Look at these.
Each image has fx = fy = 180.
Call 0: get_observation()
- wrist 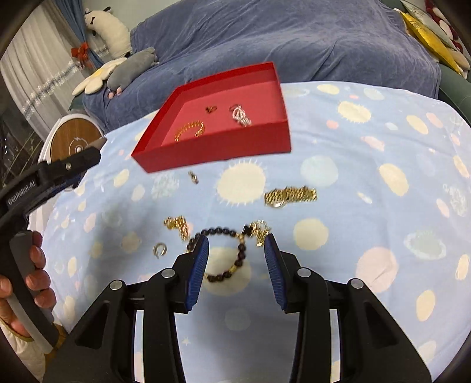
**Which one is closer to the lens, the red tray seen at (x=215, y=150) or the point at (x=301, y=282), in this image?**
the point at (x=301, y=282)

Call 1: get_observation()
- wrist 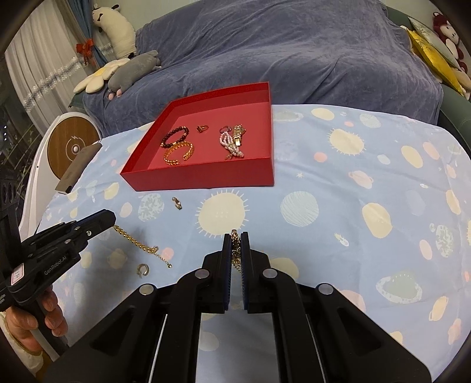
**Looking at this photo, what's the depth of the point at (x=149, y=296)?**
approximately 2.4 inches

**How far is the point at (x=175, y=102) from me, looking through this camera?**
approximately 15.2 inches

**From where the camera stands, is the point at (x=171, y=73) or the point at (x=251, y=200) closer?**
the point at (x=251, y=200)

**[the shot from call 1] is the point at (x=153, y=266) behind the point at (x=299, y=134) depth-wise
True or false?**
false

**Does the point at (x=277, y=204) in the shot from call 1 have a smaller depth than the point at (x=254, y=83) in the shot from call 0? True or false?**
true

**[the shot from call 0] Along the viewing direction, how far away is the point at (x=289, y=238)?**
approximately 6.5 inches

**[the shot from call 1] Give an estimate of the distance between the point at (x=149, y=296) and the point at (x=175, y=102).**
approximately 17.0 inches

